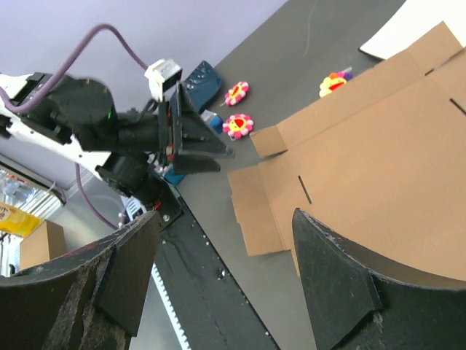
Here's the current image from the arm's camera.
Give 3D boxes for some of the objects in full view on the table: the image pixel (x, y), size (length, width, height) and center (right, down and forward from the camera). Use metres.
1. colorful flower toy: [335, 80], [0.082, 0.035, 0.020], [0.206, -0.182, 0.567] m

